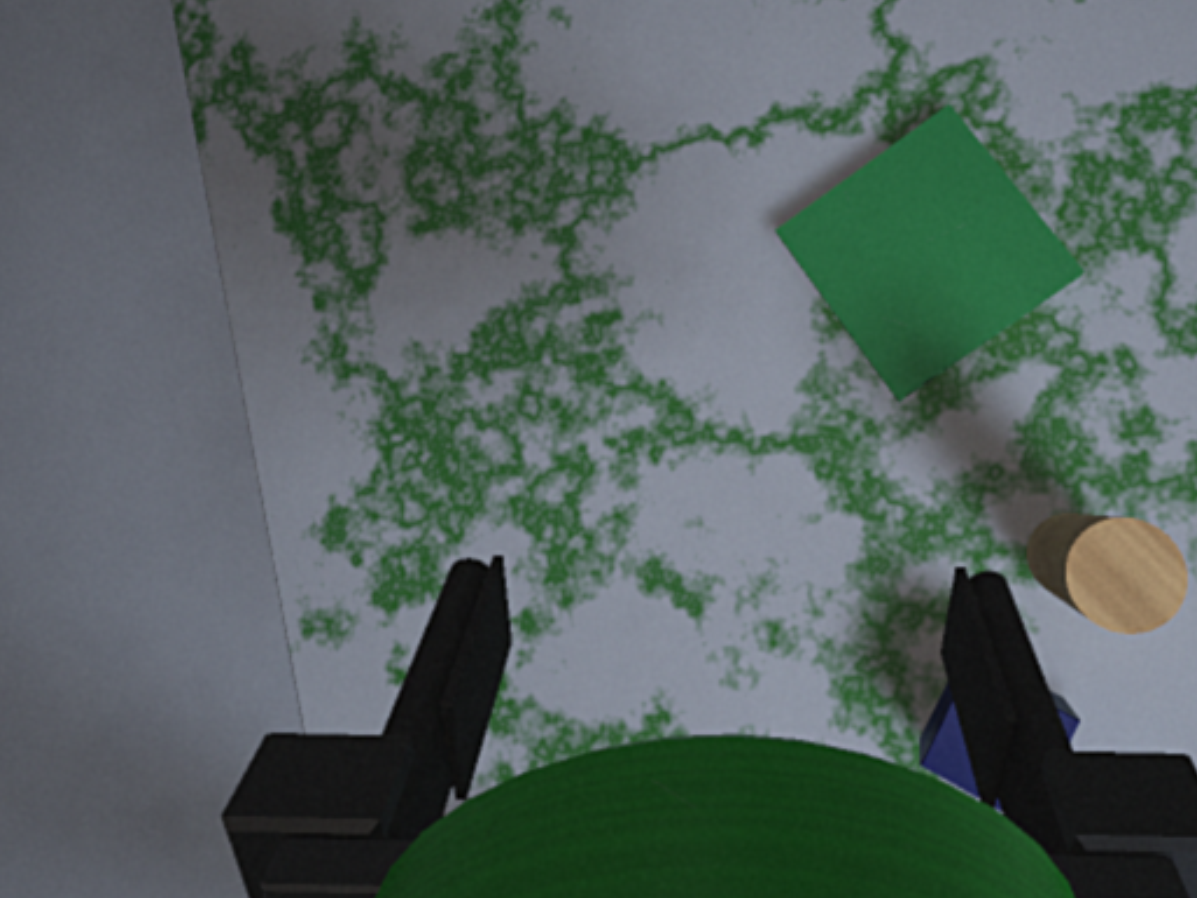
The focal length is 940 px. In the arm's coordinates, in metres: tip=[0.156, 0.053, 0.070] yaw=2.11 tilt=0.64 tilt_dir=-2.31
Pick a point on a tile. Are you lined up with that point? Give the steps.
Tile: at (927, 253)
Where the gripper would land if lowered straight down: (812, 558)
Gap right in the picture ≈ 0.031 m
Gap up in the picture ≈ 0.084 m
Picture right, in the arm's axes = (cos(yaw), sin(yaw)) = (cos(2.11), sin(2.11)) = (-0.513, 0.858)
Picture up, in the arm's axes = (-sin(yaw), cos(yaw)) = (-0.858, -0.513)
Move = gap right × picture right + gap up × picture up = 0.031 × (-0.513, 0.858) + 0.084 × (-0.858, -0.513) = (-0.088, -0.016) m
New position = tip + move = (0.156, 0.053) + (-0.088, -0.016) = (0.068, 0.037) m
Length of the move = √((-0.088)² + (-0.016)²) = 0.089 m
Lined up (within 0.02 m)? 0.089 ≥ 0.02, so no
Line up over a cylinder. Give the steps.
Cylinder: at (1109, 570)
Where the gripper would land if lowered straight down: (812, 558)
Gap right in the picture ≈ 0.064 m
Gap up in the picture ≈ 0.005 m
Picture right, in the arm's axes = (cos(yaw), sin(yaw)) = (cos(2.11), sin(2.11)) = (-0.513, 0.858)
Picture up, in the arm's axes = (-sin(yaw), cos(yaw)) = (-0.858, -0.513)
Move = gap right × picture right + gap up × picture up = 0.064 × (-0.513, 0.858) + 0.005 × (-0.858, -0.513) = (-0.037, 0.052) m
New position = tip + move = (0.156, 0.053) + (-0.037, 0.052) = (0.119, 0.105) m
Length of the move = √((-0.037)² + 0.052²) = 0.064 m
Lined up before the move (within 0.02 m)? 0.064 ≥ 0.02, so no
